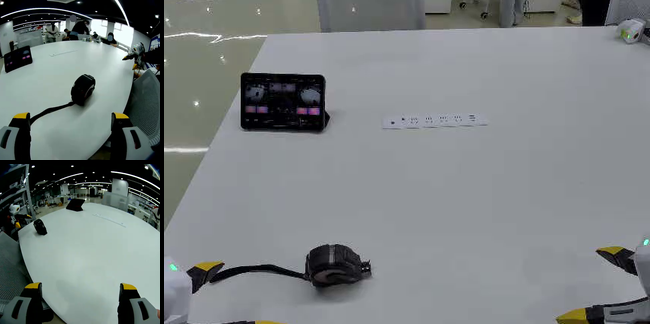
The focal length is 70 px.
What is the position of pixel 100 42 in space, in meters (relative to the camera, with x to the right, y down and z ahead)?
(0.529, -0.922, 1.539)

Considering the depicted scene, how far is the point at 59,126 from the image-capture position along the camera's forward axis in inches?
6.24

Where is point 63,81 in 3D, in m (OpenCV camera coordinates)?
(-0.073, 0.005, 0.306)

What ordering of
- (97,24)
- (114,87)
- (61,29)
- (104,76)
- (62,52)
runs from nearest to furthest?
1. (114,87)
2. (104,76)
3. (62,52)
4. (97,24)
5. (61,29)

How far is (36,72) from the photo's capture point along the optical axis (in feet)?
1.09

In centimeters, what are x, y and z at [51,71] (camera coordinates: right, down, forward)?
(-15.3, -4.6, 35.2)

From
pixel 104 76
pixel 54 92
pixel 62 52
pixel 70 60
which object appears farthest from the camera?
pixel 62 52

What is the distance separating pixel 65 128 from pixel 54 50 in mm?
691

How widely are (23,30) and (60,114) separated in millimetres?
6628

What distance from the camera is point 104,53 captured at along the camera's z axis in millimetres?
782

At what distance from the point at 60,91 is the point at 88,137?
7.50 inches

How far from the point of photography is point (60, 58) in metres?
0.50

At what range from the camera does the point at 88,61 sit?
51.2 cm

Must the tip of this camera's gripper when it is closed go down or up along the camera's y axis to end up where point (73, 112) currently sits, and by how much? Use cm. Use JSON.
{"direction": "down", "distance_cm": 4.0}

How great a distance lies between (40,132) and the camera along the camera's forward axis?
5.11 inches

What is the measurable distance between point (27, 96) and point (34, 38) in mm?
1094

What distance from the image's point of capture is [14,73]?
298mm

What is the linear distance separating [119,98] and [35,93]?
34.7 centimetres

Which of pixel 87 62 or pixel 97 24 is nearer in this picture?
pixel 87 62

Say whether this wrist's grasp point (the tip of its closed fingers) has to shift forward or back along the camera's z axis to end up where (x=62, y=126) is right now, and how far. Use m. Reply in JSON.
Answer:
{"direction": "forward", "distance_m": 0.047}

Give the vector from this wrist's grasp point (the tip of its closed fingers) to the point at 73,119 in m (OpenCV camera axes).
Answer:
(-0.009, 0.056, 0.068)

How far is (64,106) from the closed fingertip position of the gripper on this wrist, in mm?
107

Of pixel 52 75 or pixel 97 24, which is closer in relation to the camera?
pixel 52 75

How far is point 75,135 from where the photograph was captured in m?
0.14

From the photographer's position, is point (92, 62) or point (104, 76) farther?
point (92, 62)

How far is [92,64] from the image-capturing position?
0.47m

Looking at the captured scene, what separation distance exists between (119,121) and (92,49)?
2.830 feet
